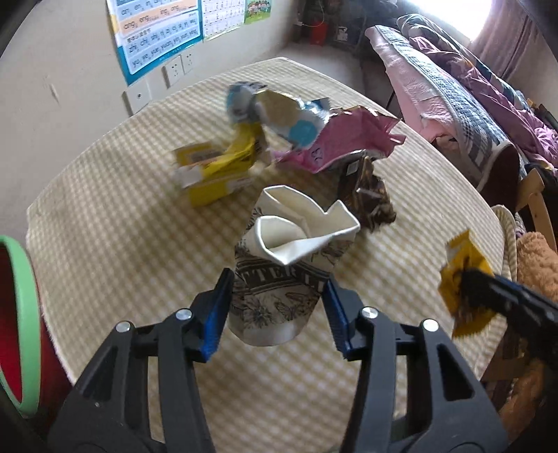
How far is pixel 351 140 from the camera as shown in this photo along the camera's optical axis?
0.181 metres

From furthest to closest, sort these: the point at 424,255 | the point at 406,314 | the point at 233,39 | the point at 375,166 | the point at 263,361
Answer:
the point at 233,39 → the point at 375,166 → the point at 424,255 → the point at 406,314 → the point at 263,361

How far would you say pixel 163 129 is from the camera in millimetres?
221

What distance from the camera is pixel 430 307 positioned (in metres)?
0.151

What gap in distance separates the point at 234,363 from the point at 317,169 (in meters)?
0.163

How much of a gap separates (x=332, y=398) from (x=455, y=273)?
12.2 cm

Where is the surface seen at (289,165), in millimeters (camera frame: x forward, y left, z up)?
(208, -11, 53)

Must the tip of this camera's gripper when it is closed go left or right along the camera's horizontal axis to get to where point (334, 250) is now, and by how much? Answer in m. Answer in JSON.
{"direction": "right", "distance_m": 0.026}

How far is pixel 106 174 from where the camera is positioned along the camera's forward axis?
7.26 inches

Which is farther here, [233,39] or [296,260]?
[233,39]

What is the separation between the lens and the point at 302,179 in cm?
20.1

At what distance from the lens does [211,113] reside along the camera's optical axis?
0.238 m

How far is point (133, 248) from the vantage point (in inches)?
5.99

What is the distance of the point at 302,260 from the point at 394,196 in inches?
6.42

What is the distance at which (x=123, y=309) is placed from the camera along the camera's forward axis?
0.128 meters

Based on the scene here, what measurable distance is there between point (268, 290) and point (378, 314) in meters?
0.053

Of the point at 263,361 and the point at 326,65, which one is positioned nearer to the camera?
the point at 263,361

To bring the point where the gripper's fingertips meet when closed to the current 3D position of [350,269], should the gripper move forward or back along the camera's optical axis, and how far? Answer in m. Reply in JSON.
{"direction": "forward", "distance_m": 0.033}

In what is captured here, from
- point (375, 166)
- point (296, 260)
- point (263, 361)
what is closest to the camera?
point (296, 260)

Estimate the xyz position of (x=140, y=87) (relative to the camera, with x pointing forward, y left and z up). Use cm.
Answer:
(43.1, 39.2, 37.4)

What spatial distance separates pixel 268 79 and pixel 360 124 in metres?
0.199

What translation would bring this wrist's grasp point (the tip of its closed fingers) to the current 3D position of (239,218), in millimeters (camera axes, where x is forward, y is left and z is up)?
(45, 31, 36)

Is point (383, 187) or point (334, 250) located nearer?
point (334, 250)

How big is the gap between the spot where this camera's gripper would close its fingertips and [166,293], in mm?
88

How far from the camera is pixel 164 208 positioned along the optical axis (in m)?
0.172

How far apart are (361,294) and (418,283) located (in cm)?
6.3

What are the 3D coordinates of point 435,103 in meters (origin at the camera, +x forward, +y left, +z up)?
(0.325, -0.345, 0.255)
